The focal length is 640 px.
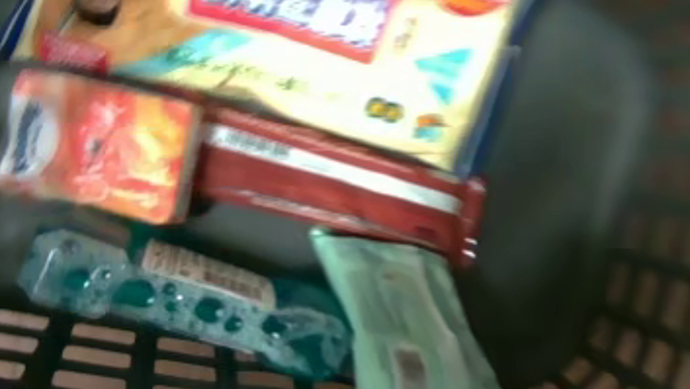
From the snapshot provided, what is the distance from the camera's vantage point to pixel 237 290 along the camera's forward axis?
0.979 feet

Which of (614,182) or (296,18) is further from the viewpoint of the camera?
(614,182)

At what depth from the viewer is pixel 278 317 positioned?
298 millimetres

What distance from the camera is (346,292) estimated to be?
1.026 feet

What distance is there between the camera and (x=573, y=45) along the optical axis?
1.151 feet

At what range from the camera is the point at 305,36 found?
1.049 ft

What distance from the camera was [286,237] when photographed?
0.338m

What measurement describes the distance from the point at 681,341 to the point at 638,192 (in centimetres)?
9.6

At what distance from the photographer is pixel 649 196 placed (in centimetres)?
36.5

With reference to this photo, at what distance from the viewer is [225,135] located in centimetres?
32.1

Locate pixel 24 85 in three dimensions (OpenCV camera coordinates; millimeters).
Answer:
(-137, -47, 295)

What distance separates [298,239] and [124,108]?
10.5cm

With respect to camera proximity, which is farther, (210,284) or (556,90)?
(556,90)

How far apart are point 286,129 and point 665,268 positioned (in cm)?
22.8

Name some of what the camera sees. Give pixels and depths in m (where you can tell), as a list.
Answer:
- yellow snack bag (321,8)
- orange packet (96,157): 0.296 m
- green pack (417,343)
- red box (350,194): 0.335 m
- teal blister strip (174,296): 0.290 m

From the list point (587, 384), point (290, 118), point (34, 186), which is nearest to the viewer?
point (34, 186)

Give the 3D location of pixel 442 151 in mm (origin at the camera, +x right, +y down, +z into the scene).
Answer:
(53, -23, 338)
